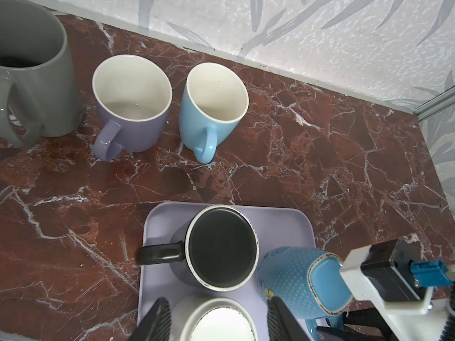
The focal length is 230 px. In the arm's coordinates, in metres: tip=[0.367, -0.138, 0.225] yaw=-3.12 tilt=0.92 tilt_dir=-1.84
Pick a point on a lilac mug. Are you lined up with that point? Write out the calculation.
Lilac mug: at (132, 86)
Where the gripper would land if lowered vertically: (155, 294)
Offset right in the image ≈ -0.062 m
Offset up in the image ≈ 0.243 m
Image right, in the arm's axes = (cos(yaw), sin(yaw)) = (cos(-3.12), sin(-3.12)) = (-1.000, -0.022)
Image up, in the arm's axes = (-sin(yaw), cos(yaw)) = (0.022, -1.000)
Move = offset right × image right + offset up × image up = -0.062 × (-1.000, -0.022) + 0.243 × (0.022, -1.000) = (0.067, -0.242) m
Target = tip + move = (0.367, -0.138) + (0.067, -0.242) = (0.434, -0.380) m
Distance to move = √(0.067² + (-0.242)²) = 0.251 m
Lined up (within 0.02 m)? 0.251 ≥ 0.02, so no
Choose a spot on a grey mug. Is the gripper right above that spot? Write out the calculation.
Grey mug: at (11, 36)
Where the gripper would land if lowered vertically: (155, 294)
Offset right in the image ≈ -0.178 m
Offset up in the image ≈ 0.230 m
Image right, in the arm's axes = (cos(yaw), sin(yaw)) = (cos(-3.12), sin(-3.12)) = (-1.000, -0.022)
Image up, in the arm's axes = (-sin(yaw), cos(yaw)) = (0.022, -1.000)
Move = offset right × image right + offset up × image up = -0.178 × (-1.000, -0.022) + 0.230 × (0.022, -1.000) = (0.183, -0.226) m
Target = tip + move = (0.367, -0.138) + (0.183, -0.226) = (0.550, -0.364) m
Distance to move = √(0.183² + (-0.226)²) = 0.291 m
Lined up (within 0.02 m)? 0.291 ≥ 0.02, so no
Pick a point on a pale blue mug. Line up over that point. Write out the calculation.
Pale blue mug: at (214, 104)
Where the gripper would land if lowered vertically: (155, 294)
Offset right in the image ≈ 0.053 m
Offset up in the image ≈ 0.239 m
Image right, in the arm's axes = (cos(yaw), sin(yaw)) = (cos(-3.12), sin(-3.12)) = (-1.000, -0.022)
Image up, in the arm's axes = (-sin(yaw), cos(yaw)) = (0.022, -1.000)
Move = offset right × image right + offset up × image up = 0.053 × (-1.000, -0.022) + 0.239 × (0.022, -1.000) = (-0.048, -0.240) m
Target = tip + move = (0.367, -0.138) + (-0.048, -0.240) = (0.319, -0.378) m
Distance to move = √((-0.048)² + (-0.240)²) = 0.245 m
Lined up to begin with (within 0.02 m)? 0.245 ≥ 0.02, so no
